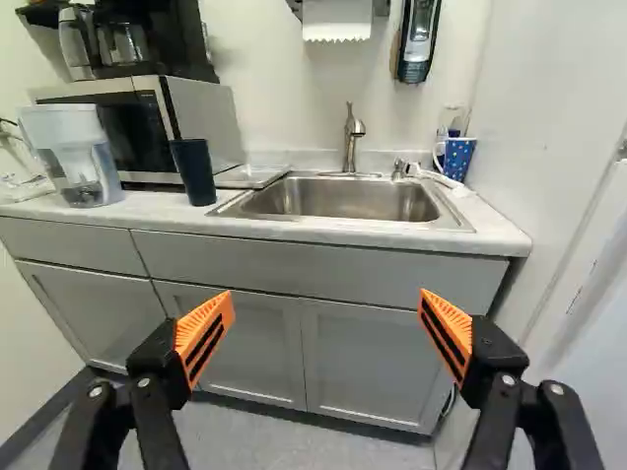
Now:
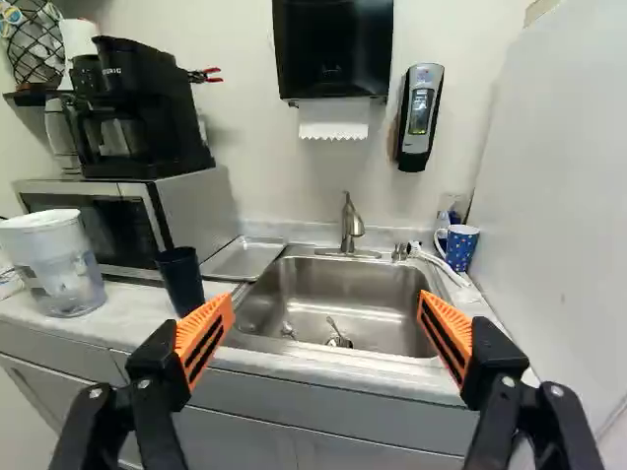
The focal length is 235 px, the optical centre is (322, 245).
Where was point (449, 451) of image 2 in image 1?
hidden
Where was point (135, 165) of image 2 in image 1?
[146, 64]
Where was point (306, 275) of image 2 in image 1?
[309, 197]
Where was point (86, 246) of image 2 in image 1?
[103, 138]
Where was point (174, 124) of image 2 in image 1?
[182, 29]
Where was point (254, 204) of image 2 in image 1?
[258, 132]
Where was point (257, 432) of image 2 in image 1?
[267, 308]
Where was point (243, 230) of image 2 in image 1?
[249, 159]
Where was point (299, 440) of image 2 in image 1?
[304, 314]
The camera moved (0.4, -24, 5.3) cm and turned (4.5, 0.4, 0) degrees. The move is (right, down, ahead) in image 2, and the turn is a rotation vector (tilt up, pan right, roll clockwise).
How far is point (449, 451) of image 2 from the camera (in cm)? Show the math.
In image 1: hidden, so can't triangulate
Depth ≈ 48.7 cm
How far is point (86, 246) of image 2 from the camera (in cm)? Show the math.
In image 1: (103, 138)
Lens distortion: small
Corrected for the turn = (103, 138) rotated by (-4.5, -0.4, 0) degrees = (107, 159)
Shift in y = 159 − 246 = -87 px
Pixels from centre = 159 − 245 = -86 px
Depth = (focal length × move down − pixels from centre × move ahead) ÷ shift = (235 × (-24) − (-86) × 5.3) ÷ (-87) = (-5640 − (-455.8)) ÷ (-87) = -5184.2 ÷ (-87) = 59.6 cm
